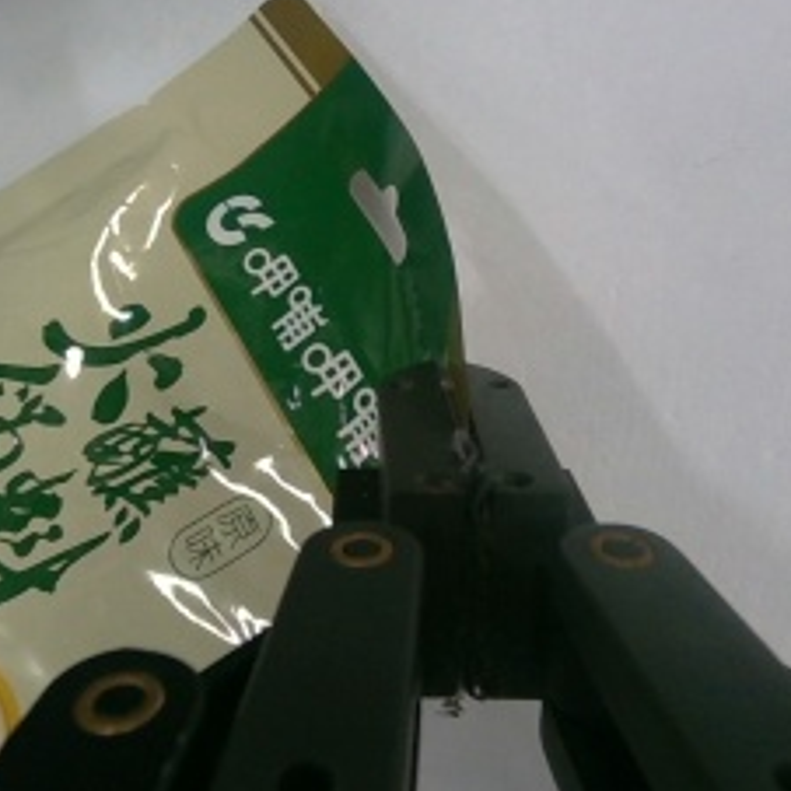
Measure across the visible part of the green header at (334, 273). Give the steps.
Actual size ≈ 4.1 cm
Opposite edges: (238, 330), (440, 211)
Apparent size = √((440 - 238)² + (330 - 211)²) = 234 px
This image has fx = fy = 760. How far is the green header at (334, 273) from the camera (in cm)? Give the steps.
Distance = focal length × actual size / apparent size = 760 × 4.1 / 234 = 13.3 cm
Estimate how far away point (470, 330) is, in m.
0.131
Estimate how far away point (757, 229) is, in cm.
12.9
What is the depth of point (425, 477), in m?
0.082
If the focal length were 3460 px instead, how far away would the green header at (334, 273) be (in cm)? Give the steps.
Distance = focal length × actual size / apparent size = 3460 × 4.1 / 234 = 60.6 cm
